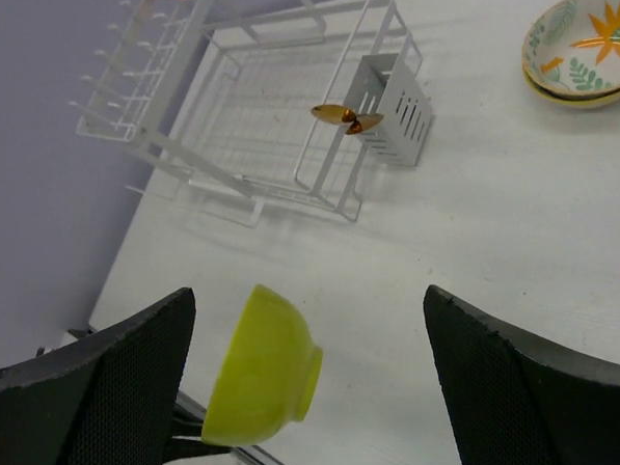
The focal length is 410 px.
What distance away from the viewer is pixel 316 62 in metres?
0.685

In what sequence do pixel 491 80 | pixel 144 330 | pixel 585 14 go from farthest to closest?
pixel 491 80
pixel 585 14
pixel 144 330

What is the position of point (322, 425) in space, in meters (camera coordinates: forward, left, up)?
(0.466, -0.014, -0.222)

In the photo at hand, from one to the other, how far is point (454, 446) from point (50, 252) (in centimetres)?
75.8

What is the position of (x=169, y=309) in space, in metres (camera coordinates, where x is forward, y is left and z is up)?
(0.122, 0.042, -0.023)

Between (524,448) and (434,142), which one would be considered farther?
(434,142)

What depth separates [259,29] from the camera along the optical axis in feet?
2.642

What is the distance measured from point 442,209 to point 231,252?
1.098 feet

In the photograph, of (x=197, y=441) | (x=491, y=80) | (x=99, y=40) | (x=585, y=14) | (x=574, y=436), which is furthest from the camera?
(x=99, y=40)

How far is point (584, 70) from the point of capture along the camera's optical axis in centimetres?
41.3

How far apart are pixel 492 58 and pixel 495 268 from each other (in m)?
0.268

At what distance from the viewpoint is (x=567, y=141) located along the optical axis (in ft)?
1.378

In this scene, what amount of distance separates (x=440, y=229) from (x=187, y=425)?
0.332 meters

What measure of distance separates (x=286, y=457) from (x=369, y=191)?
342 mm

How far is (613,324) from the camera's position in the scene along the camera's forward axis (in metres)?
0.349

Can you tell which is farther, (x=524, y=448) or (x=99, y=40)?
(x=99, y=40)

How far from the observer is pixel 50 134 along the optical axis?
74.1cm

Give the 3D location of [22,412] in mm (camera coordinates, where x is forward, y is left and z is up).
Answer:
(60, 43, -27)

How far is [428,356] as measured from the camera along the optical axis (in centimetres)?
42.7

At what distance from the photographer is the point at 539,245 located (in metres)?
0.403

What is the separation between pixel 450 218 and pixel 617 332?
189 millimetres

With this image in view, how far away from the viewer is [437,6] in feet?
1.900
